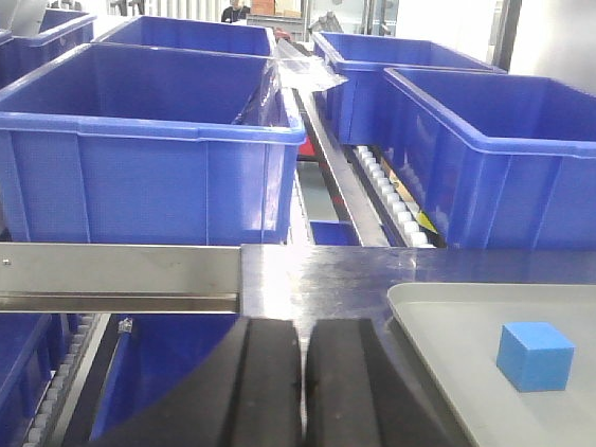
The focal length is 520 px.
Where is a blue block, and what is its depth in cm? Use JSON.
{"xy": [536, 354], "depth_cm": 35.6}
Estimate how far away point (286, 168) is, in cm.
60.0
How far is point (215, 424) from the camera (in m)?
0.08
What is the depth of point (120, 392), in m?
1.10
